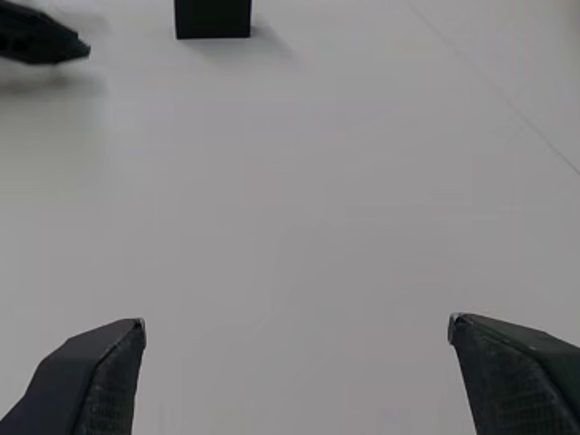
the camera and pixel (518, 82) more than 70 cm apart? Answer yes or no.
no
What's the camera depth reading for pixel (19, 407), in cm? Roughly is fine.
~7 cm
Tell me whether pixel (32, 53) is closer to the camera than pixel (11, 423). Answer yes or no.
no
pixel (120, 58) or pixel (571, 215) nearer to camera
pixel (571, 215)
